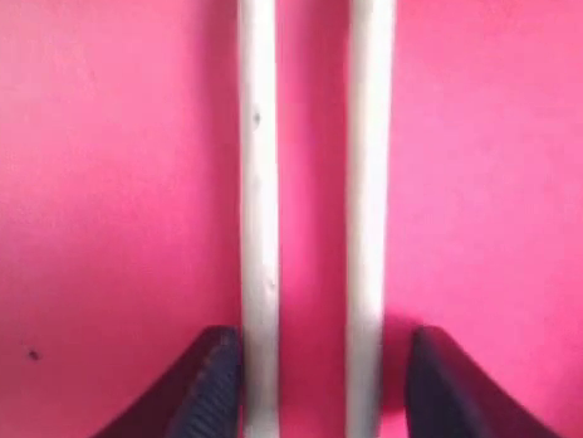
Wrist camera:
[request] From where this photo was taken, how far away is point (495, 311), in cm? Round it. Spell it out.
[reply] twelve centimetres
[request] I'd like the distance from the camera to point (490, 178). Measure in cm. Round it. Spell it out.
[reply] eleven centimetres
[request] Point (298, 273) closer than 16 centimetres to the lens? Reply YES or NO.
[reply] YES
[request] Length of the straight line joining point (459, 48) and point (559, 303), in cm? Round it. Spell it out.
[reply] five centimetres
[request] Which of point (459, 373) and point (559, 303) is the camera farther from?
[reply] point (559, 303)
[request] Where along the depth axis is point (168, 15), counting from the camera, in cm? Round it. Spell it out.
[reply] eleven centimetres
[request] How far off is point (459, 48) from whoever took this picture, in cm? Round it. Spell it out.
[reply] eleven centimetres
